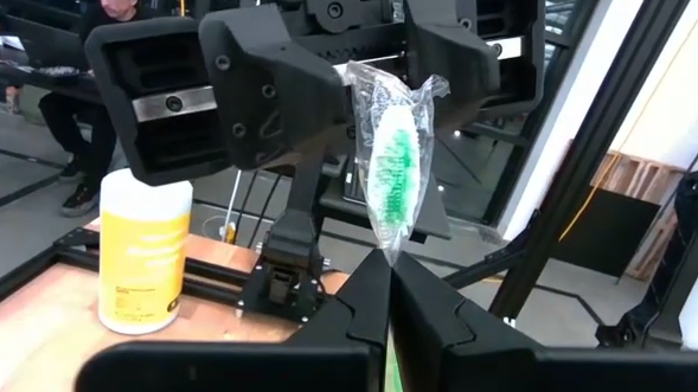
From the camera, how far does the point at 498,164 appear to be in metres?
3.755

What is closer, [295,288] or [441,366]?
[441,366]

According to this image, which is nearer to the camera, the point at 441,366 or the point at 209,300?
the point at 441,366

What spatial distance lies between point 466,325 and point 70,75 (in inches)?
86.08

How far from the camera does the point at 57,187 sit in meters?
2.452

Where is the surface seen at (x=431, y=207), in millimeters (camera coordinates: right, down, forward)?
(248, 36, 1146)

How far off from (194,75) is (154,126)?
0.088ft

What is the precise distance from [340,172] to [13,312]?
29.23 inches

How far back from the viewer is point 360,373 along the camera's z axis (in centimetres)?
3.5

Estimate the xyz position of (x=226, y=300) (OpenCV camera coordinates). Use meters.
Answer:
(-0.205, 0.175, 0.640)

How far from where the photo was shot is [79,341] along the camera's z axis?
0.504 m

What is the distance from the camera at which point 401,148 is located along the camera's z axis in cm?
10.1

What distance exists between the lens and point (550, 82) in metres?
3.453

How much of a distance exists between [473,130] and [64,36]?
10.380 ft

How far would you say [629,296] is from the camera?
324.1 cm

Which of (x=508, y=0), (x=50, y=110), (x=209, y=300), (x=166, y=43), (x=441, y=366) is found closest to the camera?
(x=441, y=366)

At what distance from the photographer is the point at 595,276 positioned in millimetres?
3450

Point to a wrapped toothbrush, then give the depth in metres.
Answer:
(390, 160), 0.101 metres
